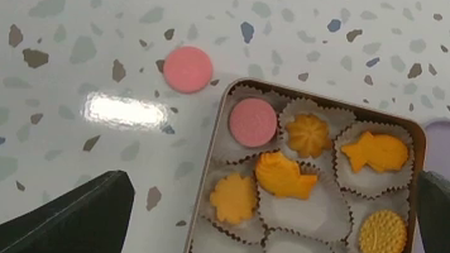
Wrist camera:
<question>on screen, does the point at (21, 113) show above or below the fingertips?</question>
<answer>above</answer>
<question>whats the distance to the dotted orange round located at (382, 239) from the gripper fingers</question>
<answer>31.0 cm</answer>
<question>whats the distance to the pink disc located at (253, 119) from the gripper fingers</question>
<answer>29.4 cm</answer>
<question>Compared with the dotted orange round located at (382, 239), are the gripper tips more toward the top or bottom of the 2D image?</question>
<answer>top</answer>
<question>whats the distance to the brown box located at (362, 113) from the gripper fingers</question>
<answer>30.3 cm</answer>
